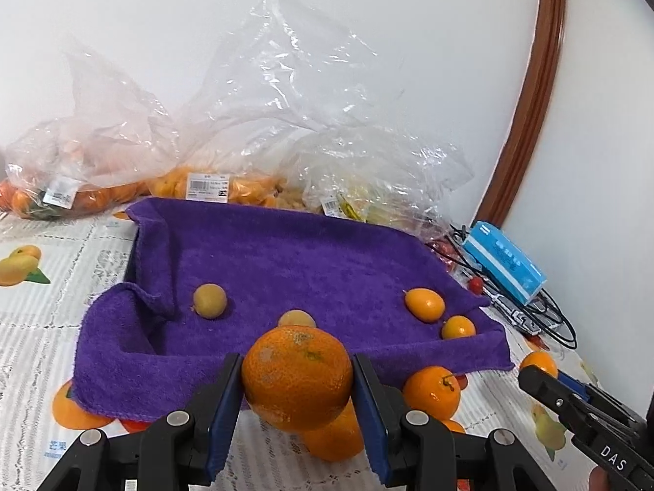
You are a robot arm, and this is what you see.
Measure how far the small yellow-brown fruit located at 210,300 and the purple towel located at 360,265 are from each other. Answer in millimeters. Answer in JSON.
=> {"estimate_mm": 199}
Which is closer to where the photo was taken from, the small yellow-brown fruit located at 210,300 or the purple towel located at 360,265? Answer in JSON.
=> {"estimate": "small yellow-brown fruit"}
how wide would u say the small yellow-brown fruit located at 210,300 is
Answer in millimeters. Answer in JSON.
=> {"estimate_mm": 25}
